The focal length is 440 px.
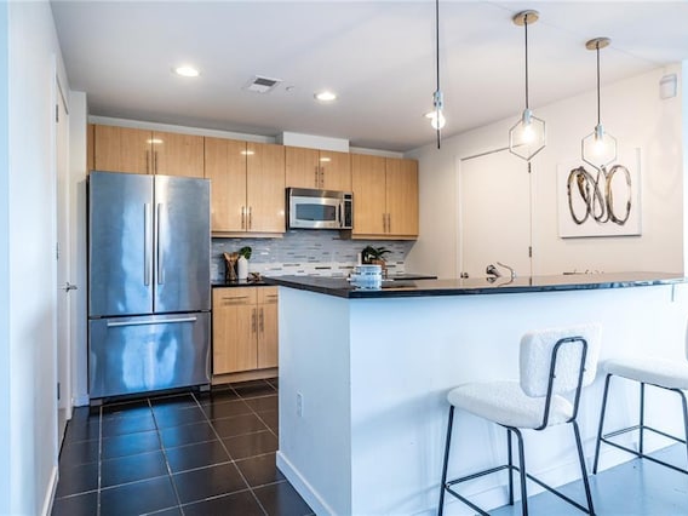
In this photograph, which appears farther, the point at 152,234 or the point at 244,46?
the point at 152,234

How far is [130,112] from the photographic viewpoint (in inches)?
151

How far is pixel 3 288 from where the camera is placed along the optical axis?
4.16ft

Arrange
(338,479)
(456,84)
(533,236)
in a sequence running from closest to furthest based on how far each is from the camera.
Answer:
(338,479), (456,84), (533,236)

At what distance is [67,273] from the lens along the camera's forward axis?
305 cm

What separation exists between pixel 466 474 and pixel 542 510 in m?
0.39

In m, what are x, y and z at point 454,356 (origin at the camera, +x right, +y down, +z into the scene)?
(0.49, 0.44, 1.97)

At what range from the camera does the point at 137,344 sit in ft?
11.6

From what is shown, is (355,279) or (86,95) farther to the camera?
(86,95)

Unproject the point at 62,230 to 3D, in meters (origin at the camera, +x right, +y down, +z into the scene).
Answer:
(-1.91, -0.18, 2.96)

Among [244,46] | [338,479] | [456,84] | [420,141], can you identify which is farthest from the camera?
[420,141]

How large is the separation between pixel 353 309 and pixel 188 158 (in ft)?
9.56

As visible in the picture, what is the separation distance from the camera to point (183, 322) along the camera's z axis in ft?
12.1

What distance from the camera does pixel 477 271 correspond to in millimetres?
4594

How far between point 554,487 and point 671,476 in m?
0.68

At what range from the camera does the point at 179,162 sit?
3.99m

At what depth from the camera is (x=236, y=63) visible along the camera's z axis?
291 centimetres

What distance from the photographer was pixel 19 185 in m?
1.44

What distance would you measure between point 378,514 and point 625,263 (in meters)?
2.68

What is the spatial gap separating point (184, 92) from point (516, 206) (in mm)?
3037

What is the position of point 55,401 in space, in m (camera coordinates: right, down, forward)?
(-1.53, 0.76, 2.31)

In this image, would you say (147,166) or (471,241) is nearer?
(147,166)

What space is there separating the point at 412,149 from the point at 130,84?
10.6 feet
